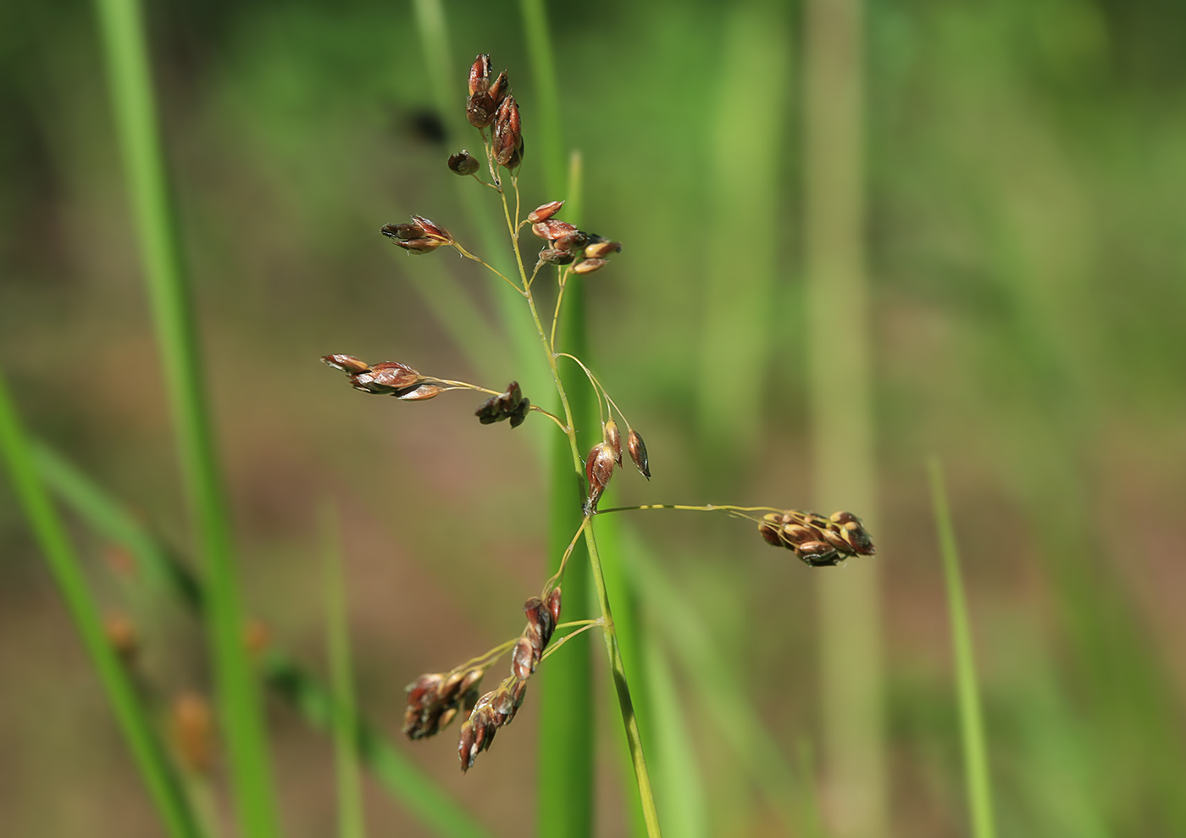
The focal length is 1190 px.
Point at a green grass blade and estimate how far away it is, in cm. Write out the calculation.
Location: (579, 597)
Endpoints: (565, 835), (574, 160)
Apparent size = √((574 - 565)² + (835 - 160)²) = 675 px
Real size ≈ 9.5 cm
Depth = focal length × real size / apparent size = 1190 × 9.5 / 675 = 16.7 cm
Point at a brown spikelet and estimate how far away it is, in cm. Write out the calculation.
Location: (513, 685)
Endpoints: (462, 770), (559, 590)
Apparent size = √((559 - 462)² + (770 - 590)²) = 204 px
Real size ≈ 2.1 cm
Depth = focal length × real size / apparent size = 1190 × 2.1 / 204 = 12.2 cm
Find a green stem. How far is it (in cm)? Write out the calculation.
Location: (601, 602)
Endpoints: (512, 227), (654, 835)
Apparent size = √((654 - 512)² + (835 - 227)²) = 624 px
Real size ≈ 6.6 cm
Depth = focal length × real size / apparent size = 1190 × 6.6 / 624 = 12.6 cm
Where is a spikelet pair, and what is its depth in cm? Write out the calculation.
Location: (817, 535)
Endpoints: (758, 527), (872, 544)
Apparent size = √((872 - 758)² + (544 - 527)²) = 115 px
Real size ≈ 1.3 cm
Depth = focal length × real size / apparent size = 1190 × 1.3 / 115 = 13.5 cm
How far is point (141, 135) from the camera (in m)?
0.199
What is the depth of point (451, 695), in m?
0.124
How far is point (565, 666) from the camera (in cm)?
16.8
